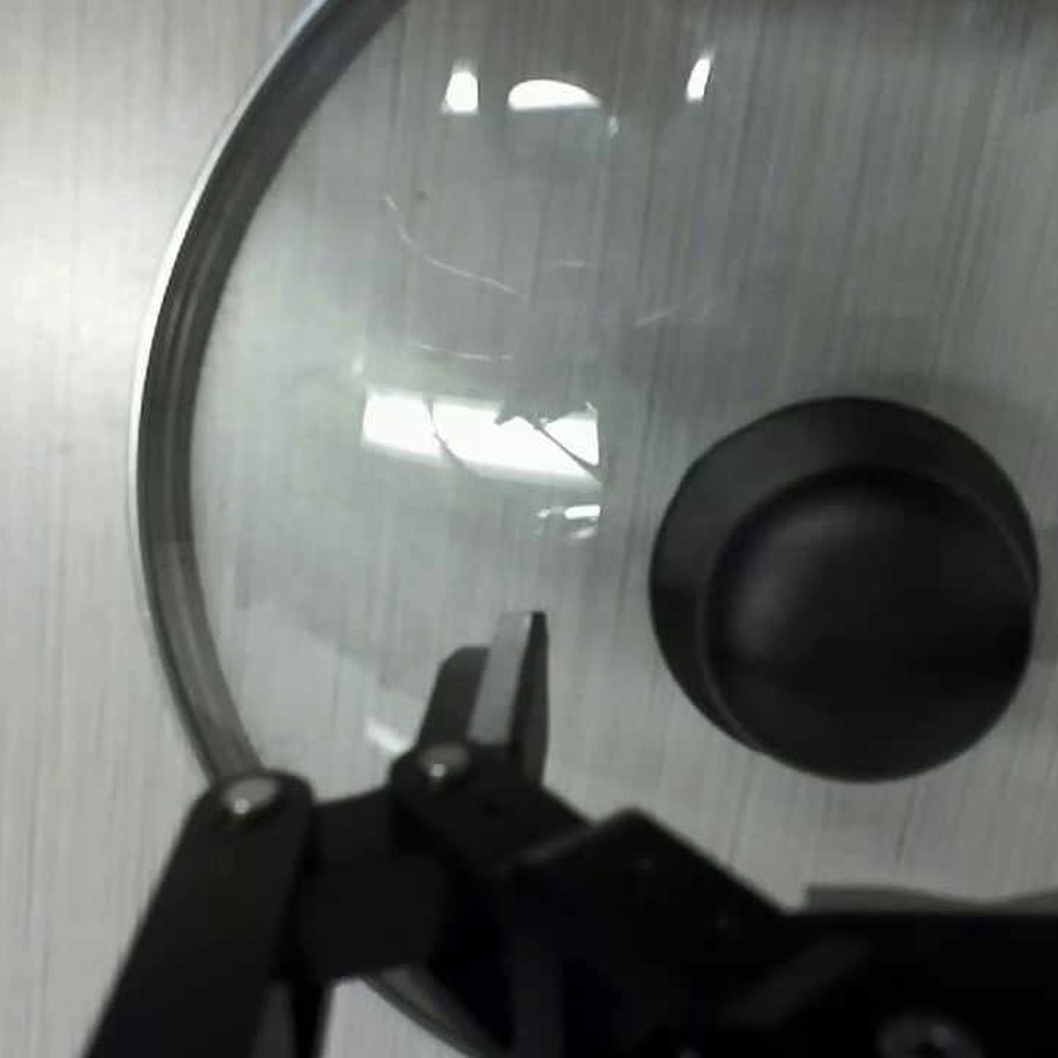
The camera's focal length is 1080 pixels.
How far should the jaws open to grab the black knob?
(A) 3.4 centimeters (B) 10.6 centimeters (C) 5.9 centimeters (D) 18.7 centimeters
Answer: (C)
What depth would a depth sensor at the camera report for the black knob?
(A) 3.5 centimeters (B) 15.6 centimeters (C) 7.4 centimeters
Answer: (B)
